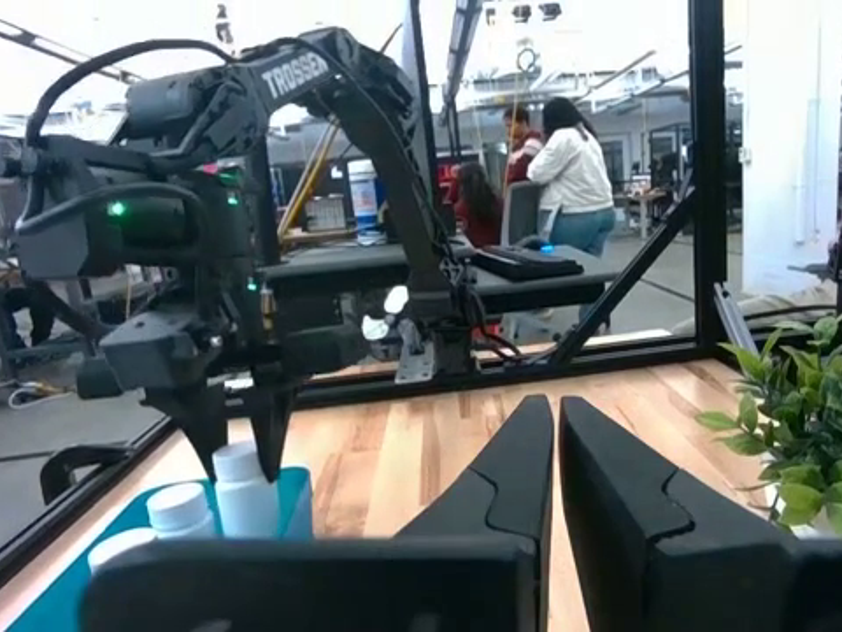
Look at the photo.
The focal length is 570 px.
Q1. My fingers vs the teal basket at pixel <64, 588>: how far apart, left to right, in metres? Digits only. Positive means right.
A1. -0.273

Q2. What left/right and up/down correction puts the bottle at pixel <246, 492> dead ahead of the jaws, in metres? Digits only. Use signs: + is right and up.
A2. -0.183, -0.181

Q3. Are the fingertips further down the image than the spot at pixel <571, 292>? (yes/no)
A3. yes

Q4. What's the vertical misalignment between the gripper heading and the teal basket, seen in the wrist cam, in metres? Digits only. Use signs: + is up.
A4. -0.209

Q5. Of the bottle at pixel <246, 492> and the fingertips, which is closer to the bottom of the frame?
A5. the bottle at pixel <246, 492>

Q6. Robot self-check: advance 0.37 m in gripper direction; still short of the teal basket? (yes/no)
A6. no

